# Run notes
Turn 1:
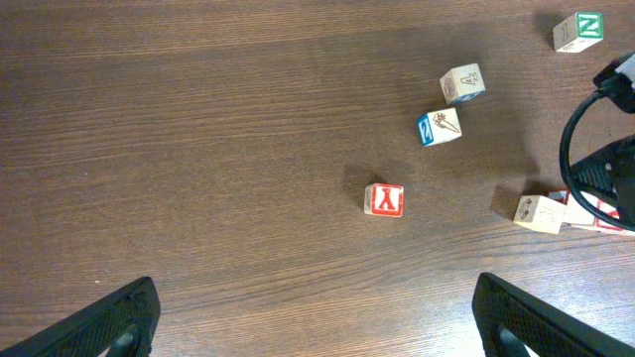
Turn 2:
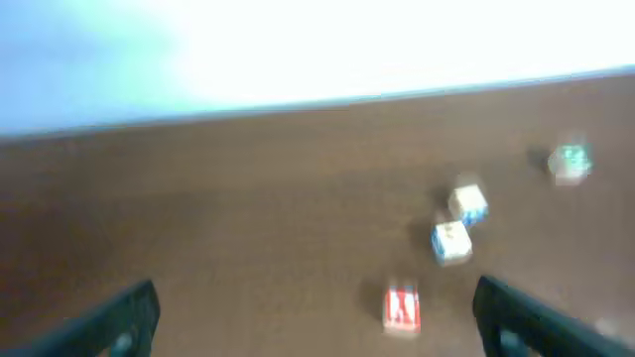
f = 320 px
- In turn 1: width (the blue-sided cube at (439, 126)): 0.041m
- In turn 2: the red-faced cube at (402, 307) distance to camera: 0.307m
